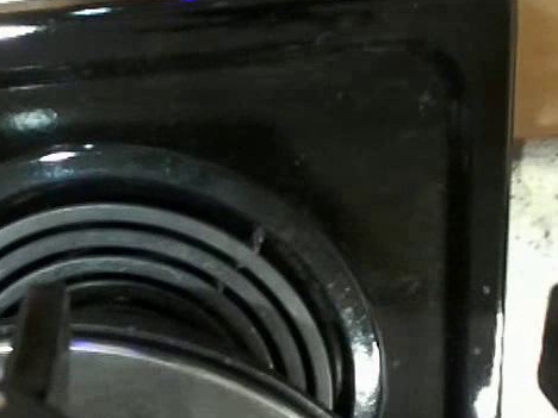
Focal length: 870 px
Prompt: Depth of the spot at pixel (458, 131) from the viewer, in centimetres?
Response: ~35.3 cm

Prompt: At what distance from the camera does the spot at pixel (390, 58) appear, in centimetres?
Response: ~34.3 cm

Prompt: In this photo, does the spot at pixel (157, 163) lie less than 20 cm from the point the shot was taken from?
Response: no

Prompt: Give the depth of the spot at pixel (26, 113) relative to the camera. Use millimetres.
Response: ~343 mm

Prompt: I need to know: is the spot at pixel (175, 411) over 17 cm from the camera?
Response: yes

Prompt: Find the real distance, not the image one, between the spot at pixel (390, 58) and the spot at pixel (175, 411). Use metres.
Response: ~0.155 m

